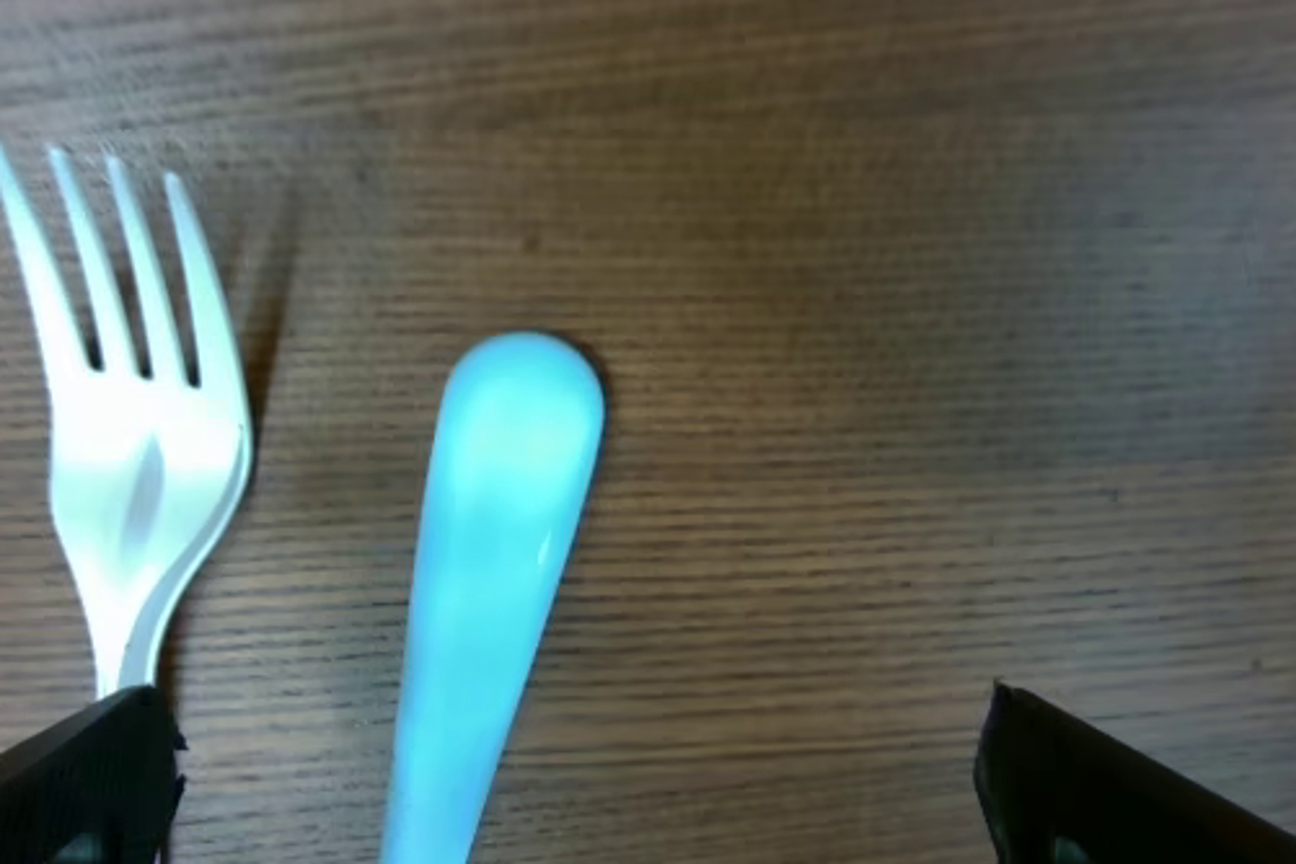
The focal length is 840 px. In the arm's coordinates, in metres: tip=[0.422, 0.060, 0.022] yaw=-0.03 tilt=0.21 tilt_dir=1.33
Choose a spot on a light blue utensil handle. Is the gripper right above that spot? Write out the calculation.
Light blue utensil handle: at (518, 425)
Spot straight below the gripper: (563, 602)
Offset right in the image ≈ -0.007 m
Offset up in the image ≈ 0.028 m
Image right, in the arm's axes = (cos(yaw), sin(yaw)) = (cos(-0.03), sin(-0.03)) = (1.000, -0.030)
Image up, in the arm's axes = (-sin(yaw), cos(yaw)) = (0.030, 1.000)
Move = offset right × image right + offset up × image up = -0.007 × (1.000, -0.030) + 0.028 × (0.030, 1.000) = (-0.006, 0.028) m
Goal = tip + move = (0.422, 0.060) + (-0.006, 0.028) = (0.416, 0.088) m
Distance to move = √((-0.006)² + 0.028²) = 0.029 m
Lined up (within 0.02 m)? 0.029 ≥ 0.02, so no
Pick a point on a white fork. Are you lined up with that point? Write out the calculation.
White fork: at (151, 433)
Spot straight below the gripper: (563, 602)
Offset right in the image ≈ -0.060 m
Offset up in the image ≈ 0.025 m
Image right, in the arm's axes = (cos(yaw), sin(yaw)) = (cos(-0.03), sin(-0.03)) = (1.000, -0.030)
Image up, in the arm's axes = (-sin(yaw), cos(yaw)) = (0.030, 1.000)
Move = offset right × image right + offset up × image up = -0.060 × (1.000, -0.030) + 0.025 × (0.030, 1.000) = (-0.059, 0.027) m
Goal = tip + move = (0.422, 0.060) + (-0.059, 0.027) = (0.363, 0.087) m
Distance to move = √((-0.059)² + 0.027²) = 0.065 m
Lined up (within 0.02 m)? 0.065 ≥ 0.02, so no
